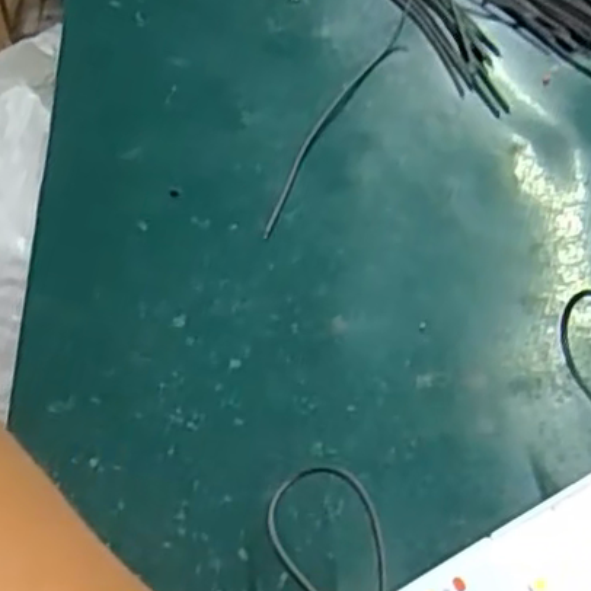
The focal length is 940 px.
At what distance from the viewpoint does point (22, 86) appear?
1049mm

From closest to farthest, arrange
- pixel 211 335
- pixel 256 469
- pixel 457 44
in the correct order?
pixel 256 469 < pixel 211 335 < pixel 457 44

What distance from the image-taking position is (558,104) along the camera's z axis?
0.985 feet

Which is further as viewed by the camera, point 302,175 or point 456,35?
point 456,35

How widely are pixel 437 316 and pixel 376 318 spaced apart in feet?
0.054

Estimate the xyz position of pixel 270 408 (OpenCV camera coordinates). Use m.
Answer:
(-0.006, 0.028, 0.238)

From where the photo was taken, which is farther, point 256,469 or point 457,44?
point 457,44

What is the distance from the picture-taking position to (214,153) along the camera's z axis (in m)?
0.306

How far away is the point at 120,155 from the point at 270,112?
0.052m

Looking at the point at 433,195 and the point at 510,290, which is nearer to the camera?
the point at 510,290

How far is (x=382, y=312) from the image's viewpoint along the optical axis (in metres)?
0.252

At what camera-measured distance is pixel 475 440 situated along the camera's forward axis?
0.224m

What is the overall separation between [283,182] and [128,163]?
0.054 m

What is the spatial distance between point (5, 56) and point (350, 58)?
91.7cm

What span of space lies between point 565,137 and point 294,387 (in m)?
0.121

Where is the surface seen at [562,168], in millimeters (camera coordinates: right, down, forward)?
(81, -38, 278)

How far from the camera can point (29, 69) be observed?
3.609ft

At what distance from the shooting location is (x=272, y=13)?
356mm

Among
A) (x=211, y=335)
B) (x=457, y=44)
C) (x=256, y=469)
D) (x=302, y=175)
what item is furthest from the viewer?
(x=457, y=44)

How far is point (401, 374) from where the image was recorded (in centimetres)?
23.8

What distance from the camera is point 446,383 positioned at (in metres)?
0.235

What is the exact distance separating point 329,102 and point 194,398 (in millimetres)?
122

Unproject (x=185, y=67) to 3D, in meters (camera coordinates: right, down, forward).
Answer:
(-0.040, -0.083, 0.340)
